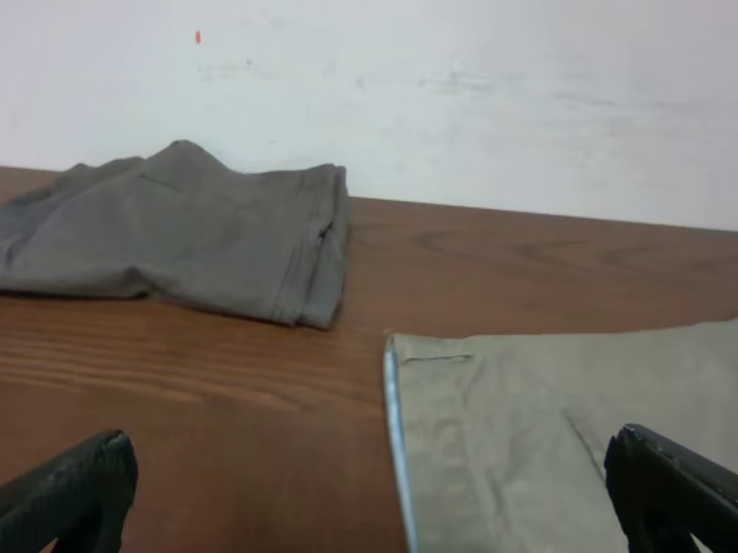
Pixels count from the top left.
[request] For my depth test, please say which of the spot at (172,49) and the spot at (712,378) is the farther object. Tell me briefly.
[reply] The spot at (172,49) is farther.
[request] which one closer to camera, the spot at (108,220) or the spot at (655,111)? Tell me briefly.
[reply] Closer: the spot at (108,220)
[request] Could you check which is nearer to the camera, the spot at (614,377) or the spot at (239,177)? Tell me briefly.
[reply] The spot at (614,377) is nearer the lens.
